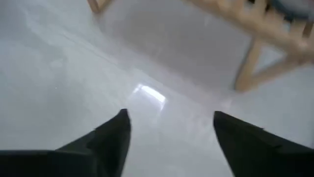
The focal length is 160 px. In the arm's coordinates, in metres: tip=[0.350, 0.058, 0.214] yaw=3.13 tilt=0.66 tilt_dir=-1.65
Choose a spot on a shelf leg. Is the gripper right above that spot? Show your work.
Shelf leg: at (248, 69)
Going straight down, the gripper lands at: (159, 129)
Error right in the image: about 0.213 m
Error up in the image: about 0.139 m
Image right, in the arm's axes = (cos(yaw), sin(yaw)) = (cos(3.13), sin(3.13)) = (-1.000, 0.012)
Image up, in the arm's axes = (-sin(yaw), cos(yaw)) = (-0.012, -1.000)
Move = error right * image right + error up * image up = 0.213 * (-1.000, 0.012) + 0.139 * (-0.012, -1.000) = (-0.215, -0.136) m
New position = tip + move = (0.350, 0.058) + (-0.215, -0.136) = (0.135, -0.078) m
Distance to move = sqrt((-0.215)^2 + (-0.136)^2) = 0.254 m
Lined up (within 0.02 m)? 0.254 >= 0.02, so no
